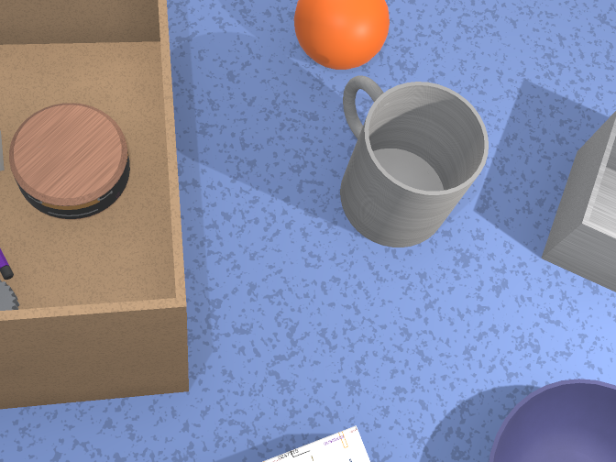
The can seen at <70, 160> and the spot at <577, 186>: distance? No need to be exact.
395 millimeters
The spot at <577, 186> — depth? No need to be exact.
660 millimeters
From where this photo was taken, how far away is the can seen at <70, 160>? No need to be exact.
611 millimeters
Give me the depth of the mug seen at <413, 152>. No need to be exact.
687 millimeters
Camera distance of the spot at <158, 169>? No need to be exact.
655 millimeters
